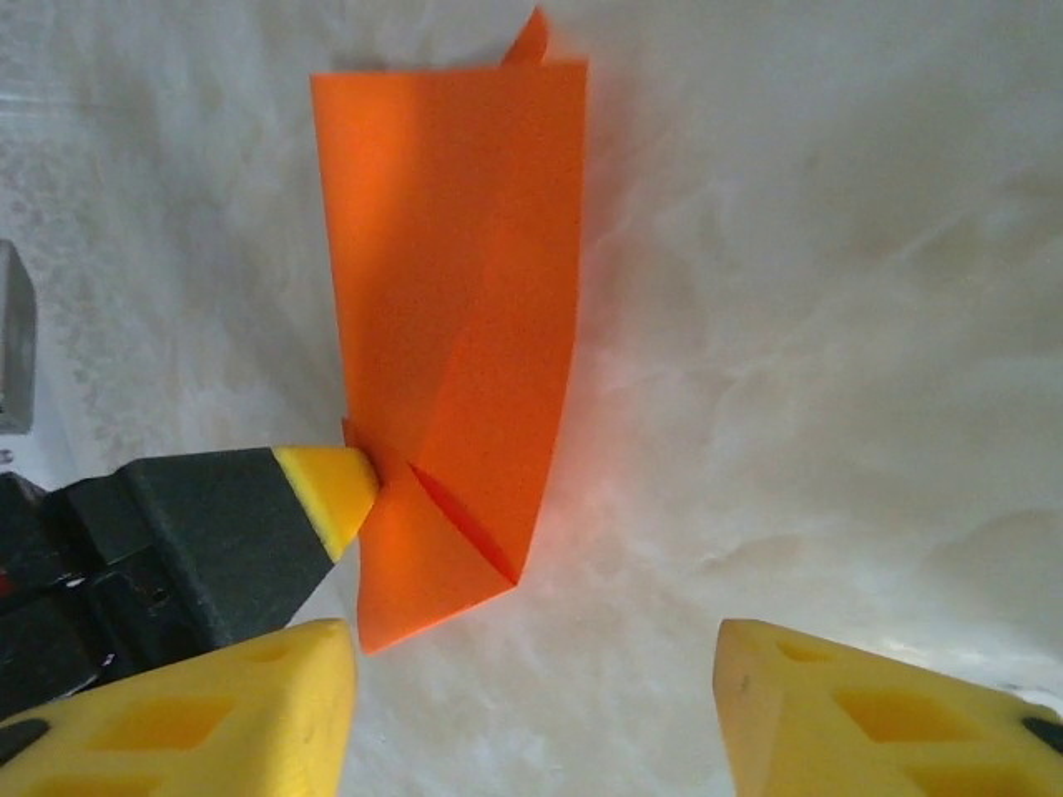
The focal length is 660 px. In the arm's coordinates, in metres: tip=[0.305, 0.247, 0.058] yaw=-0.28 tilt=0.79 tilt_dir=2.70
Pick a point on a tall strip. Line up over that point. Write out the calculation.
Tall strip: pixel (457, 299)
Where the gripper would land: (714, 528)
Offset right in the picture ≈ -0.068 m
Offset up in the picture ≈ 0.037 m
Picture right, in the arm's axes = (cos(yaw), sin(yaw)) = (cos(-0.28), sin(-0.28)) = (0.961, -0.276)
Picture up, in the arm's axes = (-sin(yaw), cos(yaw)) = (0.276, 0.961)
Move = offset right × picture right + offset up × picture up = -0.068 × (0.961, -0.276) + 0.037 × (0.276, 0.961) = (-0.055, 0.054) m
New position = tip + move = (0.305, 0.247) + (-0.055, 0.054) = (0.250, 0.301) m
Distance to move = √((-0.055)² + 0.054²) = 0.077 m
Lined up before the move (within 0.02 m)? 0.077 ≥ 0.02, so no
